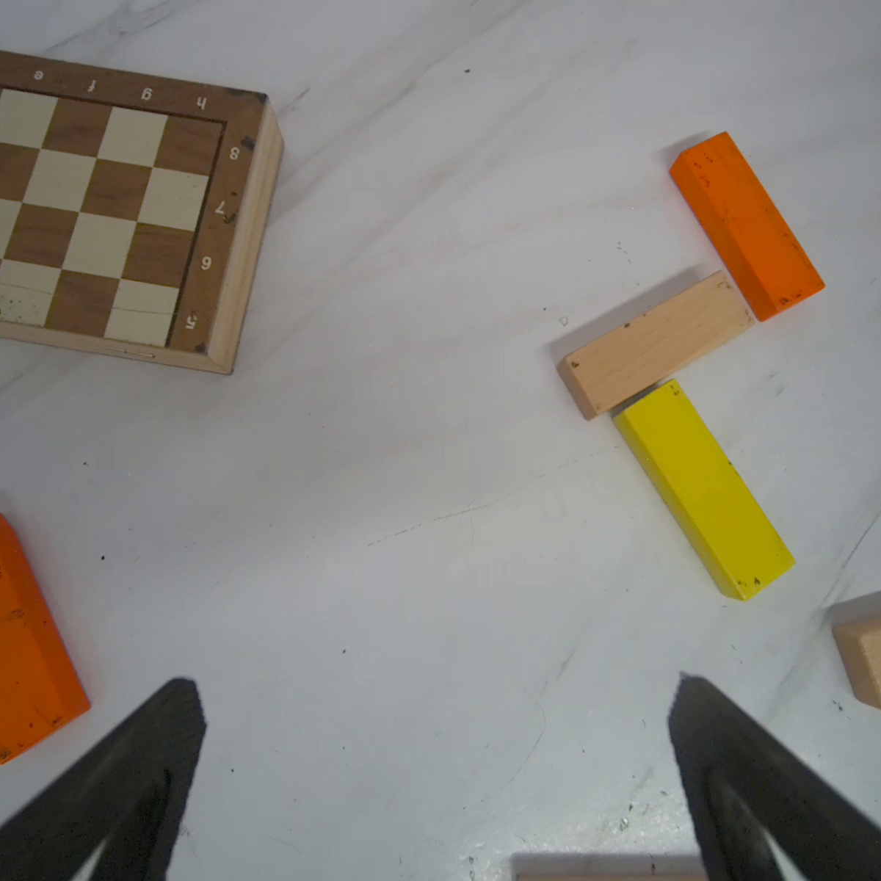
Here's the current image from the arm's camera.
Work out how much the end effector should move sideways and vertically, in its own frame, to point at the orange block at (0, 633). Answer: 0.174 m to the left and 0.068 m down
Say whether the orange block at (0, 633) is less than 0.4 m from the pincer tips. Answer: yes
